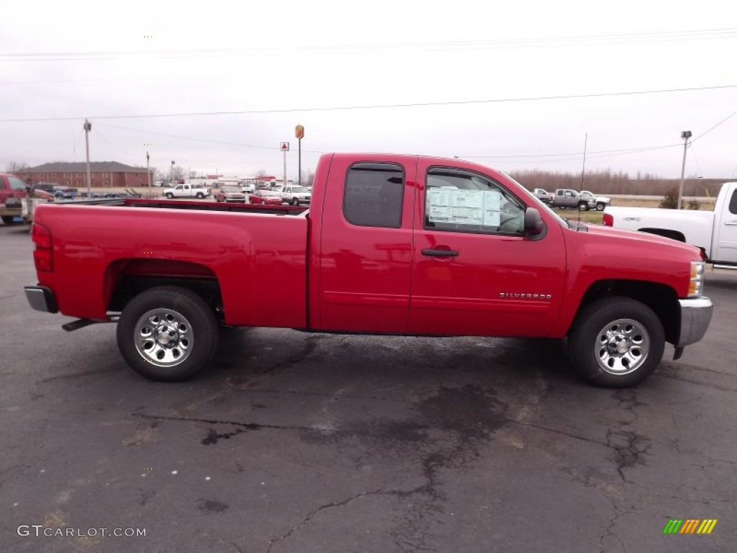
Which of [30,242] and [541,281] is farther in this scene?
[30,242]

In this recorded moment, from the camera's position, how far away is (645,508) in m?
3.18

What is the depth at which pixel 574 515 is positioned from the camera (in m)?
3.09

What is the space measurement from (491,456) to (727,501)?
138 cm

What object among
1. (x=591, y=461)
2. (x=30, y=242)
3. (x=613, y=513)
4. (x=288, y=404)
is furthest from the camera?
(x=30, y=242)

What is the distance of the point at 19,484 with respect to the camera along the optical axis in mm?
3250

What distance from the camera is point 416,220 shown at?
15.4 ft

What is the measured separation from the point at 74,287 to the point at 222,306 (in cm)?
125

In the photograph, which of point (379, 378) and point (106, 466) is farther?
point (379, 378)

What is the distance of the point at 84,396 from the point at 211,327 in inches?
45.8

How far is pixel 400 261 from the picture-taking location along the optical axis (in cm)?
466

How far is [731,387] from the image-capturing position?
5211mm

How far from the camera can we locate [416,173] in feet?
15.7

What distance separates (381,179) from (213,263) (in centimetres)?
161

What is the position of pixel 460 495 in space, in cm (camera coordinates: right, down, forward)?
(55, 129, 326)

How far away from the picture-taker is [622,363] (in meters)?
5.00

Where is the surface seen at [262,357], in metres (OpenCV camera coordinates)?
(-1.11, 0.84, 5.75)

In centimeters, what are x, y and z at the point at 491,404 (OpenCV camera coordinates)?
(103, 107, 463)

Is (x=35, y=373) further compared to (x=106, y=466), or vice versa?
(x=35, y=373)

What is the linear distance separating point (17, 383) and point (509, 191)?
4629 millimetres

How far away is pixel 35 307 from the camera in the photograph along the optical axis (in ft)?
15.8

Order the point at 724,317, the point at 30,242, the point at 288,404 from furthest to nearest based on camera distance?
the point at 30,242, the point at 724,317, the point at 288,404

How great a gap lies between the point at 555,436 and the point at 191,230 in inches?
131
